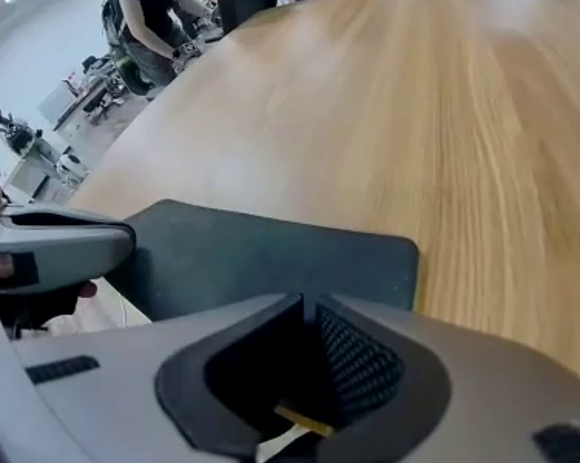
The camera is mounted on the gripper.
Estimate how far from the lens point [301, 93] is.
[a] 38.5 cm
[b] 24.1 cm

[b]

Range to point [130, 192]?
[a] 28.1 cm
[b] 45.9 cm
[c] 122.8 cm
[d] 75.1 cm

[a]

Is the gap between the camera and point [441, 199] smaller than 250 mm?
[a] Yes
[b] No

[a]

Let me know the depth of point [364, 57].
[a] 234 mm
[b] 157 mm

[a]

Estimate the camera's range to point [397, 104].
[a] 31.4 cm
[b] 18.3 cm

[b]

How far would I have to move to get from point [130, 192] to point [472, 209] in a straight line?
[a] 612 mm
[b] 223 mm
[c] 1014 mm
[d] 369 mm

[d]

